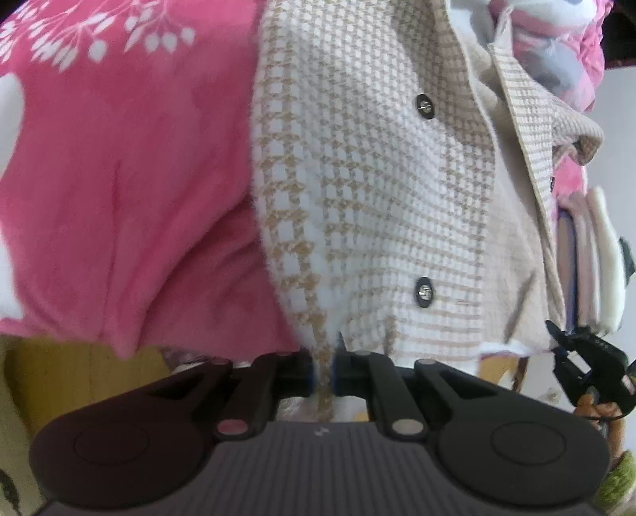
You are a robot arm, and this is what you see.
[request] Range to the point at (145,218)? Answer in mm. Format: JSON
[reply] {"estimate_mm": 137}
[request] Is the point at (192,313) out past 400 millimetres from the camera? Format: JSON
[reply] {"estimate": false}
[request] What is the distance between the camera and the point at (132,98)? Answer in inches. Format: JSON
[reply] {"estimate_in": 5}
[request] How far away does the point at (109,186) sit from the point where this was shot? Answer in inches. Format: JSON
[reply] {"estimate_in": 5}
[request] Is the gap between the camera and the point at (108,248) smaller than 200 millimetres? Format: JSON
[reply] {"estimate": true}
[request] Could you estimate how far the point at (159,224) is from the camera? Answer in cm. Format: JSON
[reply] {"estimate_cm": 14}
